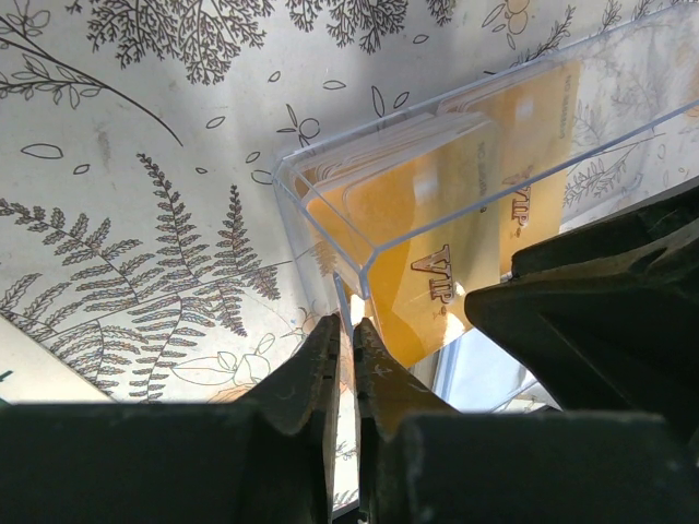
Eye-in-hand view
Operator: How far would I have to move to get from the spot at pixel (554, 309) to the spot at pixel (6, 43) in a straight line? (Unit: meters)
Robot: Approximately 0.151 m.
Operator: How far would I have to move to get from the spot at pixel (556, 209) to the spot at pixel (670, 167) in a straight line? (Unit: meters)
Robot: Approximately 0.108 m.
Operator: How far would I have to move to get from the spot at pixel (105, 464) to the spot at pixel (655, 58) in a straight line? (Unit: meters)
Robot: Approximately 0.259 m.
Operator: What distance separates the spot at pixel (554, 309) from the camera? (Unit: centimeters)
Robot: The camera is 13.3 cm from the spot at pixel (554, 309).
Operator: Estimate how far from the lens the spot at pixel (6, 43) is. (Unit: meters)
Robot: That's 0.103 m.
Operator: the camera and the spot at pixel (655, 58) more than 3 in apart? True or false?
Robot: true
